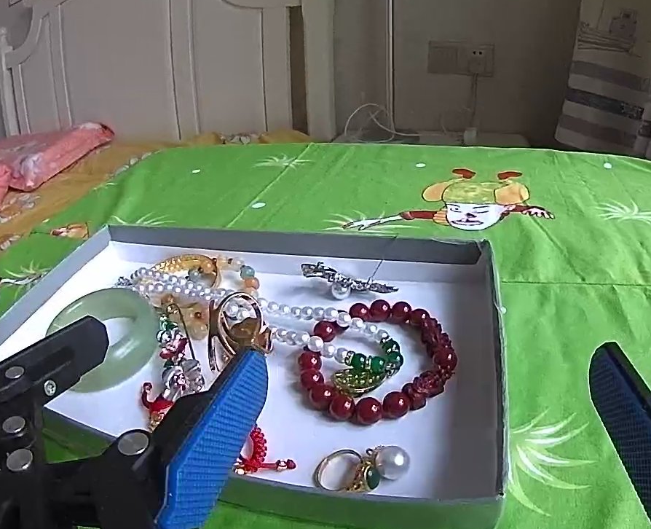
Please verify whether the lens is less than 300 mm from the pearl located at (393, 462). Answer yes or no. Yes.
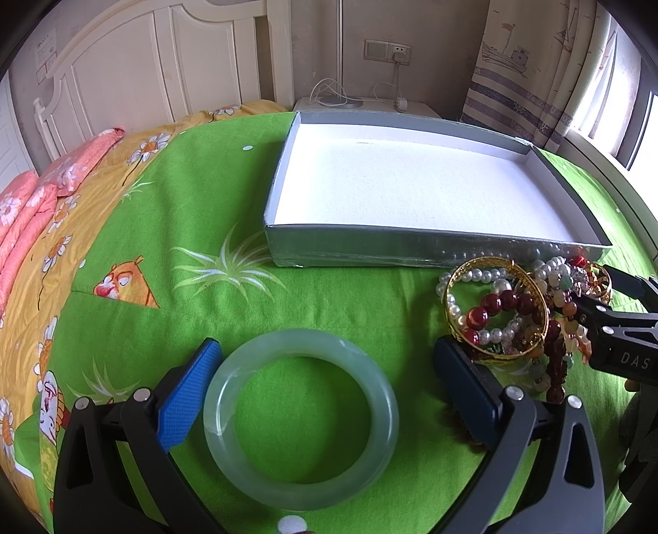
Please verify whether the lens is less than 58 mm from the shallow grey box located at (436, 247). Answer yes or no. No.
